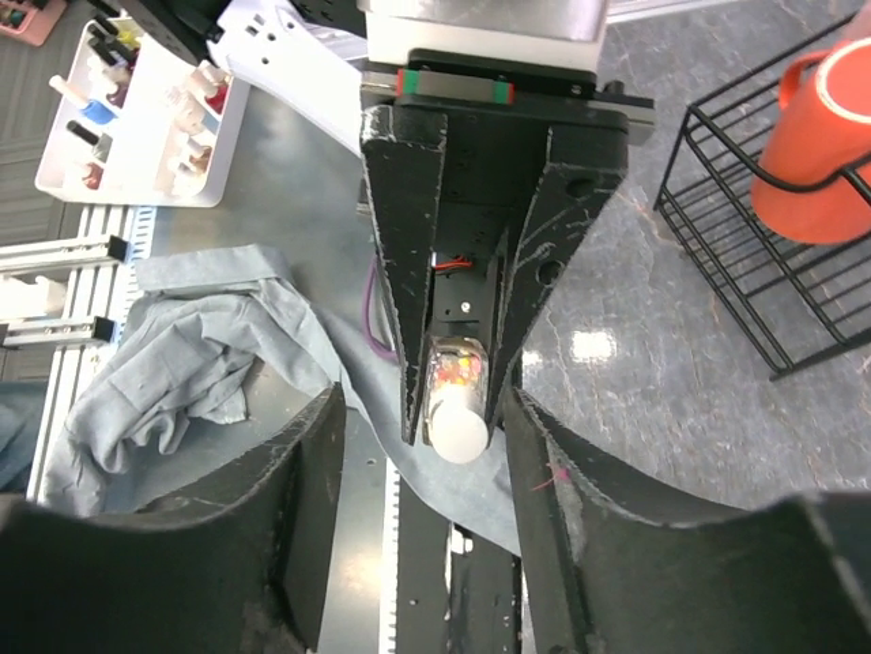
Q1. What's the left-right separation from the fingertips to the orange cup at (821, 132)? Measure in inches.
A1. 8.4 inches to the right.

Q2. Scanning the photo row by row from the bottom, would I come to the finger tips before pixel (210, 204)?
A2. Yes.

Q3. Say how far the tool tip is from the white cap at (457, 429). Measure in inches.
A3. About 0.5 inches.

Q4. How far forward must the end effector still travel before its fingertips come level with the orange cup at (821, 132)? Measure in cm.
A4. About 18.4 centimetres.

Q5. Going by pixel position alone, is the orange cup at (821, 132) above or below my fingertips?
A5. Above.

